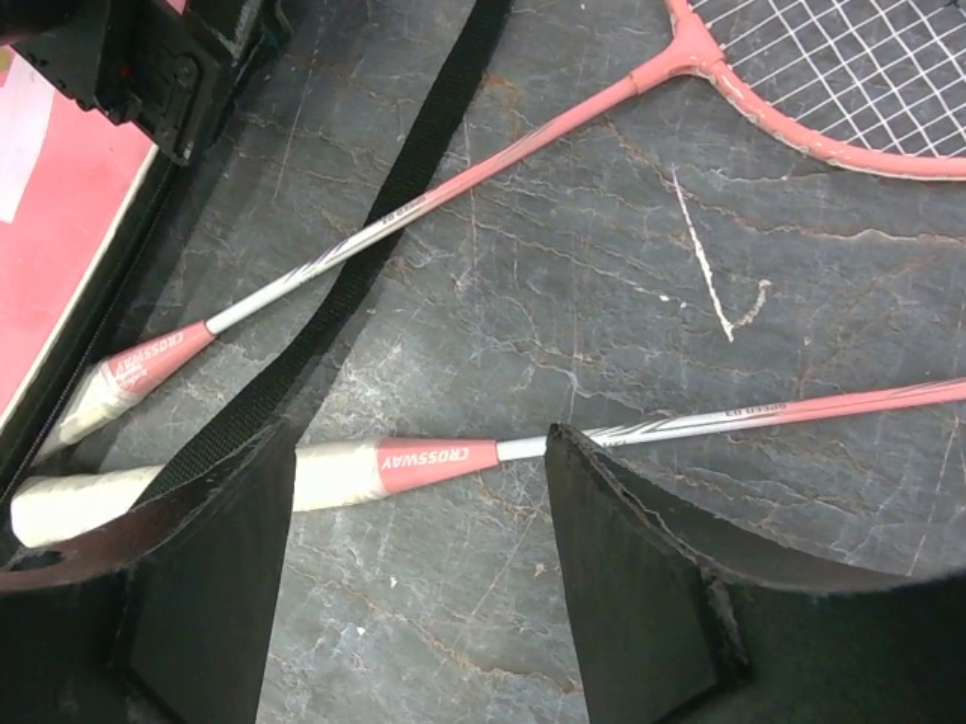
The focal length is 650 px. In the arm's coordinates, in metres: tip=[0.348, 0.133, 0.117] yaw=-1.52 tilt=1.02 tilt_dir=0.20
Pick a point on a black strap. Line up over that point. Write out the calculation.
Black strap: pixel (272, 400)
Where the gripper would land: (482, 437)
Offset right in the picture ≈ -0.092 m
Offset up in the picture ≈ 0.016 m
Picture right, in the arm's axes = (cos(yaw), sin(yaw)) = (cos(-1.52), sin(-1.52)) = (0.051, -0.999)
Picture up, in the arm's axes = (-sin(yaw), cos(yaw)) = (0.999, 0.051)
Move = offset right × picture right + offset up × picture up = -0.092 × (0.051, -0.999) + 0.016 × (0.999, 0.051) = (0.011, 0.093) m
Goal = tip + move = (0.348, 0.133) + (0.011, 0.093) = (0.359, 0.226) m
Length of the move = √(0.011² + 0.093²) = 0.094 m
Lined up already (within 0.02 m)? 0.094 ≥ 0.02, so no
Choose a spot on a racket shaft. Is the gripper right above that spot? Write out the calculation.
Racket shaft: pixel (352, 474)
Where the gripper would land: (482, 437)
Offset right in the picture ≈ -0.048 m
Offset up in the picture ≈ -0.014 m
Picture right, in the arm's axes = (cos(yaw), sin(yaw)) = (cos(-1.52), sin(-1.52)) = (0.051, -0.999)
Picture up, in the arm's axes = (-sin(yaw), cos(yaw)) = (0.999, 0.051)
Move = offset right × picture right + offset up × picture up = -0.048 × (0.051, -0.999) + (-0.014) × (0.999, 0.051) = (-0.016, 0.047) m
Goal = tip + move = (0.348, 0.133) + (-0.016, 0.047) = (0.332, 0.180) m
Length of the move = √((-0.016)² + 0.047²) = 0.050 m
Lined up (within 0.02 m)? 0.050 ≥ 0.02, so no
